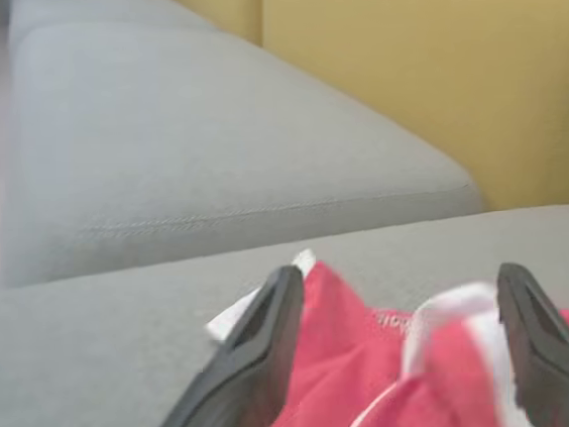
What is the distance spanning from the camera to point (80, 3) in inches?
65.38

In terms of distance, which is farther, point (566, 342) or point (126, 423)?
point (126, 423)

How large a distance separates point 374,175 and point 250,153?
15.0cm

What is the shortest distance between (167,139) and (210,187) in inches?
4.27

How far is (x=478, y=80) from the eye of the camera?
2.339ft

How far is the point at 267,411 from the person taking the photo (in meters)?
0.084

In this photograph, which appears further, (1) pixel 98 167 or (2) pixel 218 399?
(1) pixel 98 167

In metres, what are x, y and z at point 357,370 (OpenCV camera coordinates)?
(0.029, 0.064, 0.196)

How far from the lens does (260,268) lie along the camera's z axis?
1.168ft

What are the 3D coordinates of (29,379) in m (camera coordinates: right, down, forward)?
(-0.117, 0.078, 0.255)

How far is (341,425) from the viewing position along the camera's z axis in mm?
172

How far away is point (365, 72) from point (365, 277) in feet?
2.466

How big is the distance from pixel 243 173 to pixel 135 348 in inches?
12.63

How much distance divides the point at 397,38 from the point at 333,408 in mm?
839

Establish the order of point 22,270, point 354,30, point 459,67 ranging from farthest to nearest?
point 354,30 > point 459,67 > point 22,270

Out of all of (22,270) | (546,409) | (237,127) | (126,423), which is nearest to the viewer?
(546,409)

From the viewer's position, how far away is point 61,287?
0.335 meters

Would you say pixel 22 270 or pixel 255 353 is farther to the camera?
pixel 22 270

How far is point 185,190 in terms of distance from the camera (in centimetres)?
53.7

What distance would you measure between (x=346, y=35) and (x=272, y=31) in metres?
0.433

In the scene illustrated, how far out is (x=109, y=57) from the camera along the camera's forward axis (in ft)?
3.209

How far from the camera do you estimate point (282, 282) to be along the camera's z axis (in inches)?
3.93

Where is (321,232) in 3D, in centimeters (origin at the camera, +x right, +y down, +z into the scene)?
(4.2, 2.2, 55.9)
